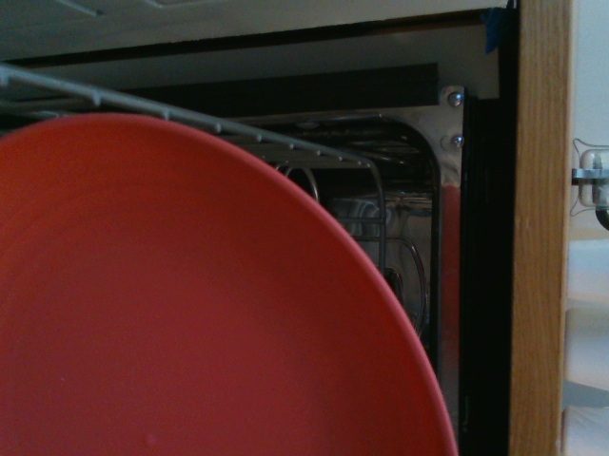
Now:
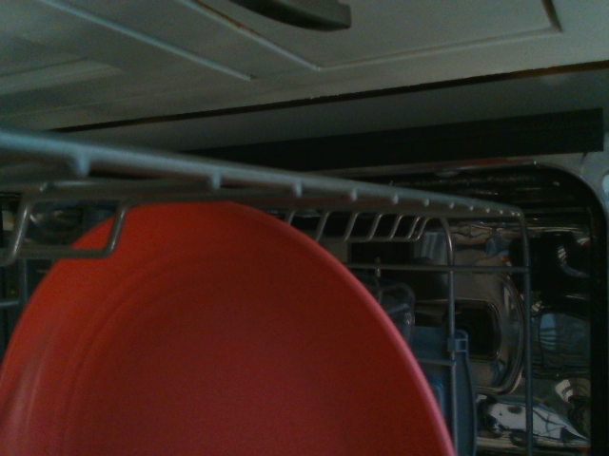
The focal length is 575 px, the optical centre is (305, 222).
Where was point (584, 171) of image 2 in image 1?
[422, 124]
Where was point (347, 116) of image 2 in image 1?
[219, 65]
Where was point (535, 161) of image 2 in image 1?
[380, 114]
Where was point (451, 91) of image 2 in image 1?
[313, 44]
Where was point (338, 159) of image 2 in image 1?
[207, 107]
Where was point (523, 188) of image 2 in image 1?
[376, 142]
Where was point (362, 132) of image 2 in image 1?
[229, 81]
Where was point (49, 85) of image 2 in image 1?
out of view
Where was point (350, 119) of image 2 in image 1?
[221, 68]
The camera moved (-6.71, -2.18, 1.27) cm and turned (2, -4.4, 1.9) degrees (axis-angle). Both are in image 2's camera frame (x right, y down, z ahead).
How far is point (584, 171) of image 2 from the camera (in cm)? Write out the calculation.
In image 1: (422, 124)
Lens distortion: small
Without the rotation = (422, 124) rotated by (-2, 4.4, -1.9) degrees = (465, 138)
Parallax in x = 465 − 584 = -119 px
Pixels from centre = 465 − 305 = 160 px
Depth = (focal length × move right − pixels from centre × move ahead) ÷ parallax = (575 × (-6.71) − 160 × 1.27) ÷ (-119) = (-3858.25 − 203.2) ÷ (-119) = -4061.45 ÷ (-119) = 34.1 cm
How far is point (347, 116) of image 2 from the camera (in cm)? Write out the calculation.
In image 1: (219, 65)
Lens distortion: small
Without the rotation = (219, 65) rotated by (-2, 4.4, -1.9) degrees = (260, 90)
Parallax in x = 260 − 347 = -87 px
Pixels from centre = 260 − 305 = -45 px
Depth = (focal length × move right − pixels from centre × move ahead) ÷ parallax = (575 × (-6.71) − (-45) × 1.27) ÷ (-87) = (-3858.25 − (-57.15)) ÷ (-87) = -3801.1 ÷ (-87) = 43.7 cm
